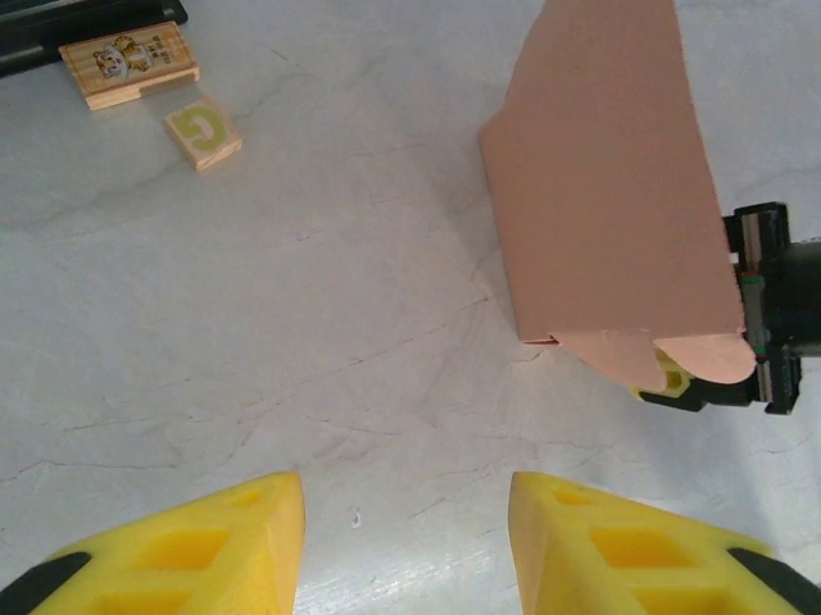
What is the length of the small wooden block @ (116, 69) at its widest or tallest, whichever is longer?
2 in
